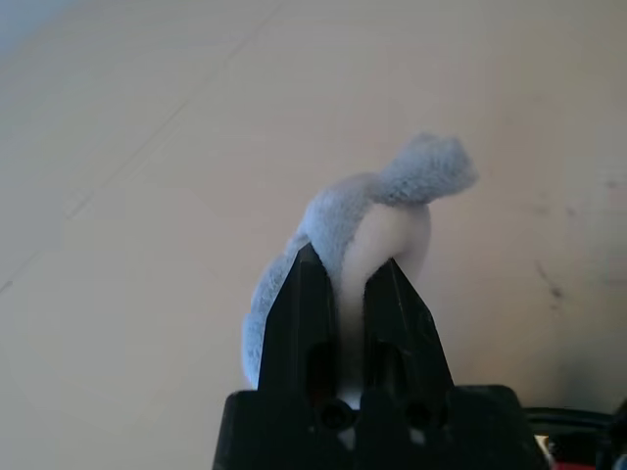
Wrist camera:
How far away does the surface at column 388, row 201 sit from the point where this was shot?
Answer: Depth: 11 centimeters.
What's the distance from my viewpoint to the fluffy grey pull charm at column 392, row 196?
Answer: Maybe 11 centimeters.
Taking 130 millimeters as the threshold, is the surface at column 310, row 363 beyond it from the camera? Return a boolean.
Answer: false
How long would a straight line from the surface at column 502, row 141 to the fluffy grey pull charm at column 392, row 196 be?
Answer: Just about 18 centimeters.
